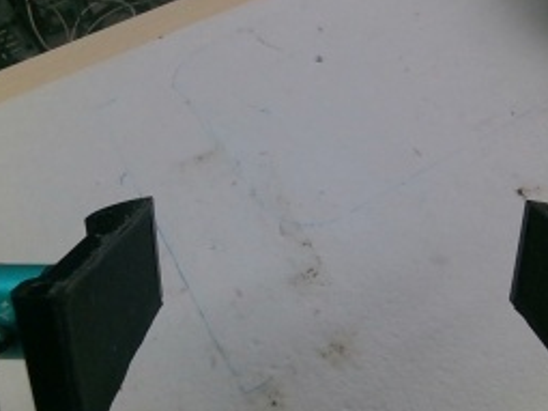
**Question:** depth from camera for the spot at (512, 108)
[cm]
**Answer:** Somewhere near 27.4 cm.

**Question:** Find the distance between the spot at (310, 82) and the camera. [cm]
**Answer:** It's about 30.7 cm away.

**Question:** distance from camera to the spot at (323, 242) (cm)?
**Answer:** The spot at (323, 242) sits about 23.5 cm away.

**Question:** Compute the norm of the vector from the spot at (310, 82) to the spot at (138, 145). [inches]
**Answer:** The distance is about 4.6 in.

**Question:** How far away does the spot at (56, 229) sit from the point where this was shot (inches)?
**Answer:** Looks like 10.2 in.

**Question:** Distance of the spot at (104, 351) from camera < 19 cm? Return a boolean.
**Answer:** True

